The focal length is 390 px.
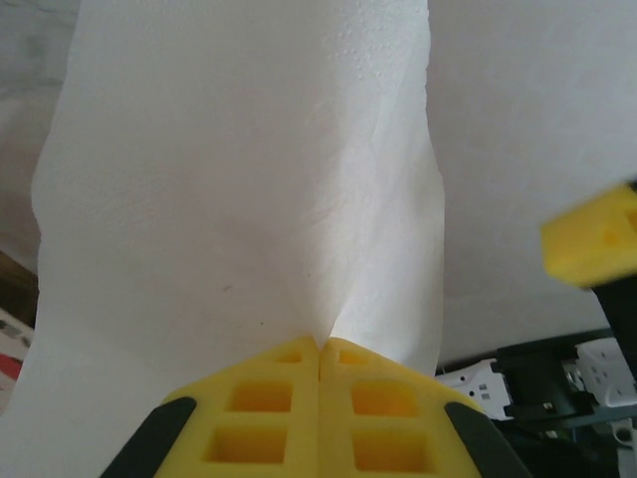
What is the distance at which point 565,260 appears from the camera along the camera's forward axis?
130mm

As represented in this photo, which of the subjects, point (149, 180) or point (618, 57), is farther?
point (618, 57)

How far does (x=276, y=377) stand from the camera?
71mm

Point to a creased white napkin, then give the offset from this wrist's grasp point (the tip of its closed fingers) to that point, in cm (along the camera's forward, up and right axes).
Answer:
(239,200), offset (4.7, 4.3, -2.9)

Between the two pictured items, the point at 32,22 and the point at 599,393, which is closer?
the point at 599,393

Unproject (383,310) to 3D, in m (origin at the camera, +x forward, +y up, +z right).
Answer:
(0.148, -0.028, 0.025)

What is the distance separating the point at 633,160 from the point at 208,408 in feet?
2.130

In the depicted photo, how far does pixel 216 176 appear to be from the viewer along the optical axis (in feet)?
0.472

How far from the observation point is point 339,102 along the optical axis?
137 mm

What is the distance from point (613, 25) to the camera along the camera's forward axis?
0.453 meters

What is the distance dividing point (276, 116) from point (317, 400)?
106mm

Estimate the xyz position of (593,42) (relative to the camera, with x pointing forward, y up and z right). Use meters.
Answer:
(0.466, 0.236, 0.334)

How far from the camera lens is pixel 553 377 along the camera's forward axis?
1.358ft

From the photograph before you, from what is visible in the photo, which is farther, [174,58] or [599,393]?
[599,393]

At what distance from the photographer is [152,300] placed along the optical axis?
147 mm

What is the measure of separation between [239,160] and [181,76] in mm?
38

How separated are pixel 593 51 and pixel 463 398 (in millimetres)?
572

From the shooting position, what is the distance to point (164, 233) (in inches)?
5.70
